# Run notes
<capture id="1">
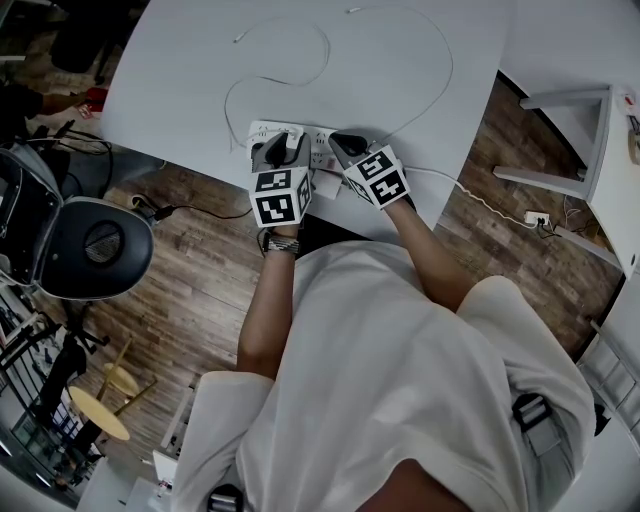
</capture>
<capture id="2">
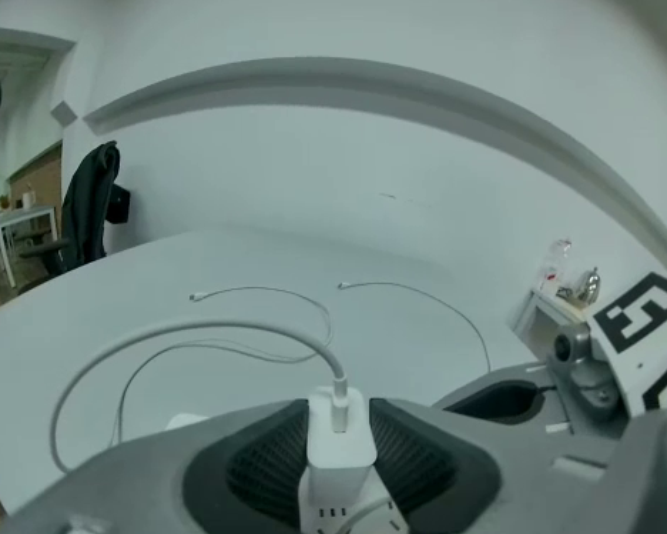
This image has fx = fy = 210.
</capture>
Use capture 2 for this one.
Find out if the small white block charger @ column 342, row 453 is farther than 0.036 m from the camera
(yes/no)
Yes.

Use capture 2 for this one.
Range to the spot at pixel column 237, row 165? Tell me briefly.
Somewhere near 1.060 m.

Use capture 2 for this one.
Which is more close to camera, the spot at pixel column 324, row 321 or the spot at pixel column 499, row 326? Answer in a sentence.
The spot at pixel column 324, row 321 is nearer.

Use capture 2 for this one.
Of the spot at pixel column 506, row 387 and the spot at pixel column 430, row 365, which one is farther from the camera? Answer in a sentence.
The more distant is the spot at pixel column 430, row 365.

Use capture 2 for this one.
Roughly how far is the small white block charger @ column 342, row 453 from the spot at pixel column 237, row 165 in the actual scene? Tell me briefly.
~1.270 m

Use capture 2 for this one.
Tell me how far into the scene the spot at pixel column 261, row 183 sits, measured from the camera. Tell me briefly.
Depth: 1.058 m.

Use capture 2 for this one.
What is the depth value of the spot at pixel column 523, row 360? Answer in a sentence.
The spot at pixel column 523, row 360 sits about 0.285 m away.

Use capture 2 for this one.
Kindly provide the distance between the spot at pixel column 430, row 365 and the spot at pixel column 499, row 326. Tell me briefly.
Best guess: 0.280 m.

